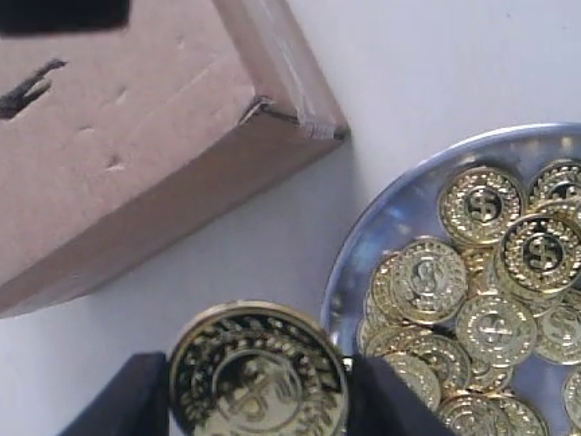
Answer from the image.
viewer distance to the coin at x=257, y=388:
0.123m.
the spot at x=439, y=26 distance to camera:
0.311m.
nearer to lens (the spot at x=354, y=206 / the spot at x=20, y=260):
The spot at x=20, y=260.
